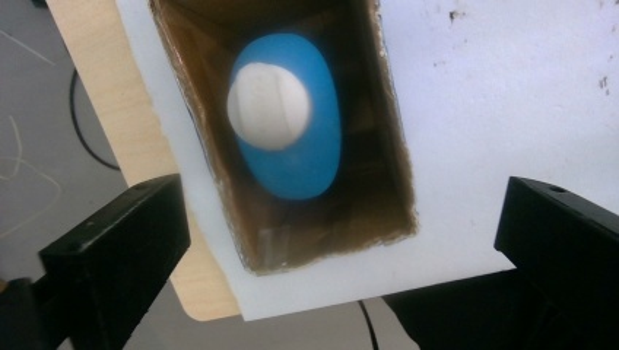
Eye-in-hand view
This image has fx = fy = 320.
[request] In this image, is the blue bottle @ (311, 155) over 7 in away from the camera? Answer yes or no.
[reply] no
[request] From this vantage point, how far off is the spot at pixel (542, 96)? Measure in inches.
[reply] roughly 11.1 in
[request] Depth of the spot at pixel (381, 19) from the viewer? Measure in inches.
[reply] roughly 11.2 in
[request] Compute the depth difference, the spot at pixel (571, 67) minus the spot at pixel (254, 115). Measure in inches.
[reply] roughly 6.2 in
[request] Next, the distance between the white cap @ (269, 107) and the blue bottle @ (311, 155). Measure in inches.
[reply] roughly 1.5 in
